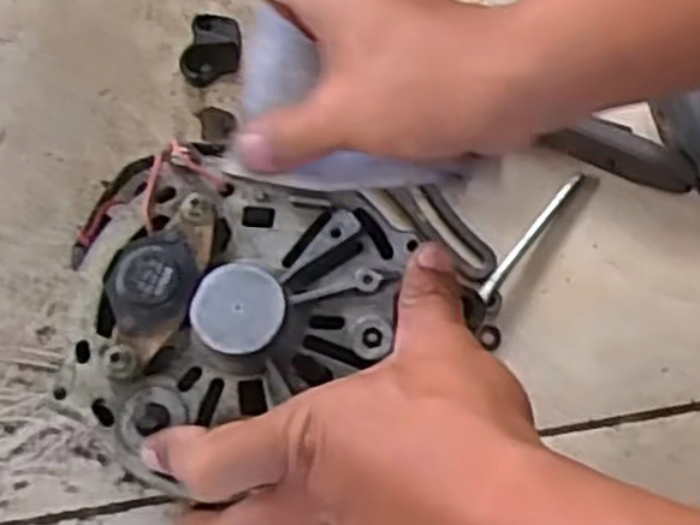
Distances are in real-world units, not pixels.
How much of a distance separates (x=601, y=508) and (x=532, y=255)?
1.221 feet

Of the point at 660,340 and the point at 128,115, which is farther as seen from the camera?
the point at 128,115

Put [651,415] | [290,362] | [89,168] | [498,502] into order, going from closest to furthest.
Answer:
[498,502] → [290,362] → [651,415] → [89,168]

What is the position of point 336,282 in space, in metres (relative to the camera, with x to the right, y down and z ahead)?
(-0.005, 0.008, 0.363)

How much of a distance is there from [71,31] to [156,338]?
0.398 m

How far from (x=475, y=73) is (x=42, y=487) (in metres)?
0.423

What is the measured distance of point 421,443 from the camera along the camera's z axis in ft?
0.934

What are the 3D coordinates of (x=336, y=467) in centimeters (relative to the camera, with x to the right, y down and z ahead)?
(-0.4, 6.7, 30.5)

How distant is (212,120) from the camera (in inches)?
25.45

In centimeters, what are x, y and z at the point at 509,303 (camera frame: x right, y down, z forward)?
(10.6, 2.7, 59.1)

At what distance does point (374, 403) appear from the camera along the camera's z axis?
304 mm

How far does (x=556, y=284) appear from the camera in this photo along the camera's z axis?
23.26 inches

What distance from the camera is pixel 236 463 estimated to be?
0.308m

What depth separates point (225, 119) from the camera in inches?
25.46

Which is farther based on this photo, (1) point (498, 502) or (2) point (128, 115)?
(2) point (128, 115)

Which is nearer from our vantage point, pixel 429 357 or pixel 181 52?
pixel 429 357

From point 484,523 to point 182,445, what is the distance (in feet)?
0.365

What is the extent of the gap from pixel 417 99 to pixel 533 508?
0.139 metres

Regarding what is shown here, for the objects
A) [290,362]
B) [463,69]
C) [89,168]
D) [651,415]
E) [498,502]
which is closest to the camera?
[498,502]

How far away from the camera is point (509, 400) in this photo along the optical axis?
28.5cm

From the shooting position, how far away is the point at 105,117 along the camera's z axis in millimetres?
653

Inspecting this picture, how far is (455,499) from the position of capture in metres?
0.267

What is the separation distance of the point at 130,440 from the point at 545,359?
1.015 ft
